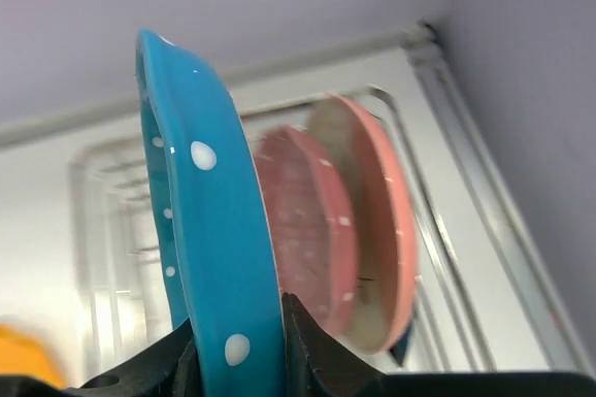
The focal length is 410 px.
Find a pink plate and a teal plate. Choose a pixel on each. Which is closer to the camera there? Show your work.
Pink plate: at (350, 133), depth ~ 27.7 cm
Teal plate: at (211, 227), depth ~ 10.5 cm
Depths: 10.5 < 27.7
Closer to the camera: teal plate
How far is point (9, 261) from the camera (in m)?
0.464
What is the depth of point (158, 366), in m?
0.083
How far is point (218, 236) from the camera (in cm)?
10.5
